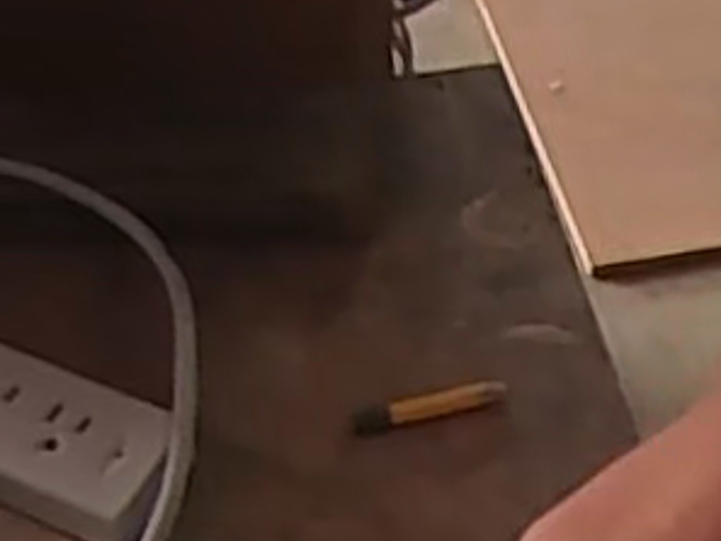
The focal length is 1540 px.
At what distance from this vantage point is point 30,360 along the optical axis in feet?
1.88

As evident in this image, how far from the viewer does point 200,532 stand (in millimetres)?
545

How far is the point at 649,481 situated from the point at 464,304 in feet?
1.04

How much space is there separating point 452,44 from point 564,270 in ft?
5.15

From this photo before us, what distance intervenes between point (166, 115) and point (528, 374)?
20.1 cm

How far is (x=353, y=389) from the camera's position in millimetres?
588

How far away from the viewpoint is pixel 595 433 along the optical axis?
574 mm

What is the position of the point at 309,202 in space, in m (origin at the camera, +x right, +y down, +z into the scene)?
(-0.021, -0.028, 0.635)

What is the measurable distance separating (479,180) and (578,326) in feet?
0.29

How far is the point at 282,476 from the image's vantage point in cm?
56.5

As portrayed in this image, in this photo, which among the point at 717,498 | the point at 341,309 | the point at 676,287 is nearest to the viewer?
the point at 717,498

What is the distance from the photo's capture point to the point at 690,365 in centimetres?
170.4

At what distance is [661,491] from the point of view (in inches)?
11.61

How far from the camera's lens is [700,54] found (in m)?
2.03

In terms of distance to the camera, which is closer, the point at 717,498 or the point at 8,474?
the point at 717,498

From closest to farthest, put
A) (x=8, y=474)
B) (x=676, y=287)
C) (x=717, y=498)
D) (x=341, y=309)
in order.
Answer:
(x=717, y=498), (x=8, y=474), (x=341, y=309), (x=676, y=287)

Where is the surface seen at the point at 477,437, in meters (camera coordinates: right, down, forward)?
(0.042, 0.061, 0.570)

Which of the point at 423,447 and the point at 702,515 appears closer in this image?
the point at 702,515

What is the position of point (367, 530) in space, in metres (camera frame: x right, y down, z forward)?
(0.002, 0.091, 0.547)

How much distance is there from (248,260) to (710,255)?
1228mm

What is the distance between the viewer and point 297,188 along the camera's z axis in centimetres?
63.2

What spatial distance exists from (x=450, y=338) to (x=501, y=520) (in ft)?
0.29

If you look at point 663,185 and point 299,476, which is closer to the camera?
point 299,476
